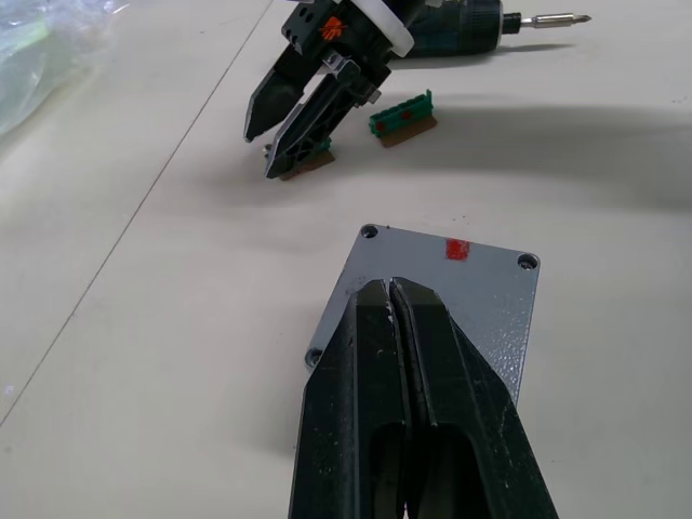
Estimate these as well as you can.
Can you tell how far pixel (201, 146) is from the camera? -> ~31.5 centimeters.
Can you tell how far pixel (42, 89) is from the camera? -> ~35.4 centimeters.
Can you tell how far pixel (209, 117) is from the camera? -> ~33.5 centimeters.
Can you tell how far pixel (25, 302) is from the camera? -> ~25.2 centimeters.
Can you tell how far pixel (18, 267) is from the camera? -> ~26.8 centimeters.
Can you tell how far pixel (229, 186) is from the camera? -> ~28.6 centimeters.
